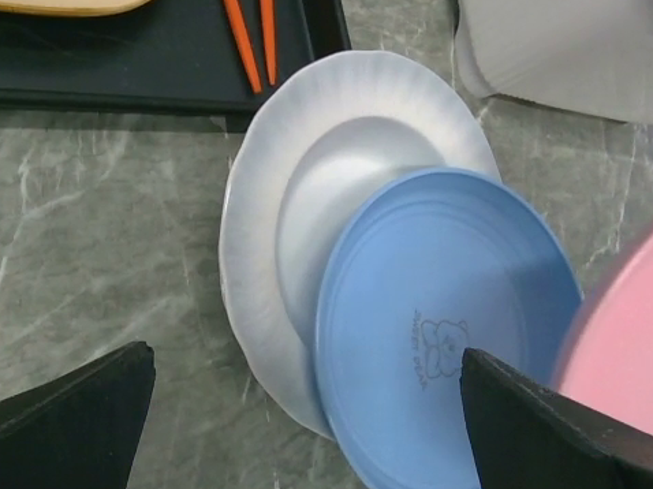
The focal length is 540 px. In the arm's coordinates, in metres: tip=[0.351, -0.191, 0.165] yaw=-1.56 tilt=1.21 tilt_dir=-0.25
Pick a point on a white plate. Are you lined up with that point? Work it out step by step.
White plate: at (290, 209)
Spot straight below the gripper: (153, 387)
Error right in the image ≈ 0.044 m
Error up in the image ≈ 0.087 m
Image right, in the arm's axes = (cos(yaw), sin(yaw)) = (cos(-1.56), sin(-1.56)) = (0.011, -1.000)
Image up, in the arm's axes = (-sin(yaw), cos(yaw)) = (1.000, 0.011)
Move = error right × image right + error up × image up = 0.044 × (0.011, -1.000) + 0.087 × (1.000, 0.011) = (0.087, -0.043) m
Target = tip + move = (0.351, -0.191) + (0.087, -0.043) = (0.438, -0.234) m
Distance to move = √(0.087² + (-0.043)²) = 0.097 m
Lined up (within 0.02 m)? 0.097 ≥ 0.02, so no
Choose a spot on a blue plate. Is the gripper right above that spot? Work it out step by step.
Blue plate: at (439, 333)
Spot straight below the gripper: (153, 387)
Error right in the image ≈ 0.145 m
Error up in the image ≈ 0.035 m
Image right, in the arm's axes = (cos(yaw), sin(yaw)) = (cos(-1.56), sin(-1.56)) = (0.011, -1.000)
Image up, in the arm's axes = (-sin(yaw), cos(yaw)) = (1.000, 0.011)
Move = error right × image right + error up × image up = 0.145 × (0.011, -1.000) + 0.035 × (1.000, 0.011) = (0.037, -0.145) m
Target = tip + move = (0.351, -0.191) + (0.037, -0.145) = (0.388, -0.336) m
Distance to move = √(0.037² + (-0.145)²) = 0.150 m
Lined up (within 0.02 m)? 0.150 ≥ 0.02, so no
